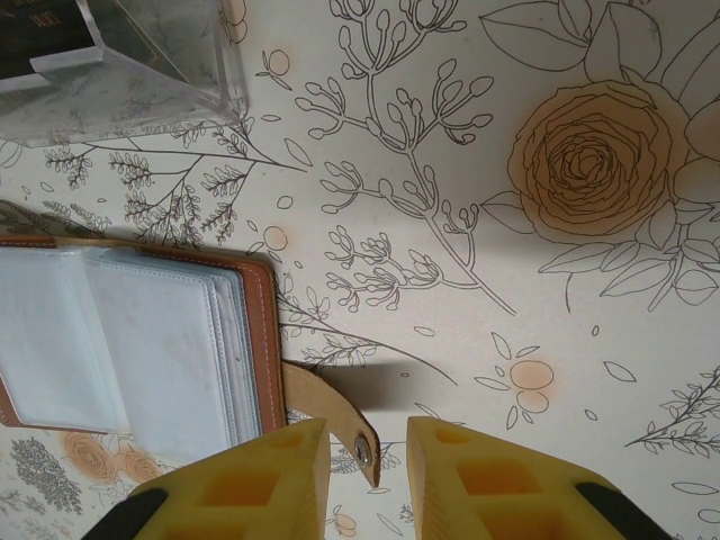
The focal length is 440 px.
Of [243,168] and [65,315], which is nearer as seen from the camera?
[243,168]

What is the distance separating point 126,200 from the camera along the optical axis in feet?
0.548

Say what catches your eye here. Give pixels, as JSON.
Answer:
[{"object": "clear tray", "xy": [147, 68]}]

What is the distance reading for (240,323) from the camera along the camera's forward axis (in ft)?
0.535

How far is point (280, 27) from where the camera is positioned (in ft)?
0.403

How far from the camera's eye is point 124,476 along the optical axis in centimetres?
24.7

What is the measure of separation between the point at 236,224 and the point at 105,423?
0.430 ft

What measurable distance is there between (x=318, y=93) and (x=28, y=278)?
0.149 m

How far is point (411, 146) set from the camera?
4.84 inches

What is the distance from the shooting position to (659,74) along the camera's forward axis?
0.098 metres

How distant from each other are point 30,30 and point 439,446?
14.3 cm

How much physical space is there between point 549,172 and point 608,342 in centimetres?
5.2

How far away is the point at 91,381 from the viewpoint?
7.86 inches

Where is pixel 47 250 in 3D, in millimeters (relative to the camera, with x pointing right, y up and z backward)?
(-128, 8, -176)

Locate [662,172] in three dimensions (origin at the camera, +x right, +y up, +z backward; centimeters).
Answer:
(7.2, 2.3, -10.5)

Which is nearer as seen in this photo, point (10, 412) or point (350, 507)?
point (350, 507)

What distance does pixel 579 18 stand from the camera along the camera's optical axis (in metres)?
0.099

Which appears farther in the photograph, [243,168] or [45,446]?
[45,446]
